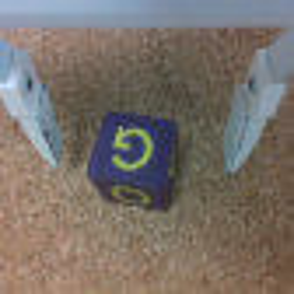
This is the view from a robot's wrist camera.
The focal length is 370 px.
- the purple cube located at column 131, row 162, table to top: 3.5 cm
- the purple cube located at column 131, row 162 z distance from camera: 15.9 cm
